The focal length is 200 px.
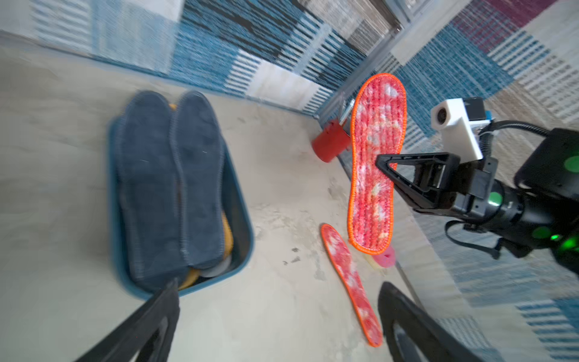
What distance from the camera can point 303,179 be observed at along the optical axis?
54.5 cm

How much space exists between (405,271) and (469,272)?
0.148m

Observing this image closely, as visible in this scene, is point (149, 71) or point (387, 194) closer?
point (387, 194)

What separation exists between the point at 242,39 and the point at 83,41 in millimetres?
293

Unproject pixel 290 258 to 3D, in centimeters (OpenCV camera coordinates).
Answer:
(1.9, 15.0, 39.1)

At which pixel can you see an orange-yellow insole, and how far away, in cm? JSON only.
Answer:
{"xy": [228, 234], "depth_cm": 31.5}

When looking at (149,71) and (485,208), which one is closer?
(485,208)

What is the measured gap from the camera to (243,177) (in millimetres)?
423

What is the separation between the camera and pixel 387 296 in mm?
83

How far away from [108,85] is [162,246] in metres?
0.298

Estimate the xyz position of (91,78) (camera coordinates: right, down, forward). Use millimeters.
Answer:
(-322, -155, 344)

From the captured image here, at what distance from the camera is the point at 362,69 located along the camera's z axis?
0.680 m

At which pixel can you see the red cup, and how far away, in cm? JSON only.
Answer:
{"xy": [330, 146], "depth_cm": 62.3}

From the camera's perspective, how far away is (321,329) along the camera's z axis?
0.353 meters

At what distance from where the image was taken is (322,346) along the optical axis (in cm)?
34.0

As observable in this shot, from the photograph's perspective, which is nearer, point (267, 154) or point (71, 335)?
point (71, 335)

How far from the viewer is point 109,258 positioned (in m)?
0.242

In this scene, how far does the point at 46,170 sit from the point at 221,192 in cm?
21.6

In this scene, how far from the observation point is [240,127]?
501 millimetres

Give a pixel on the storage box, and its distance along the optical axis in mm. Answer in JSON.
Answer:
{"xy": [243, 225], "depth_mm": 314}
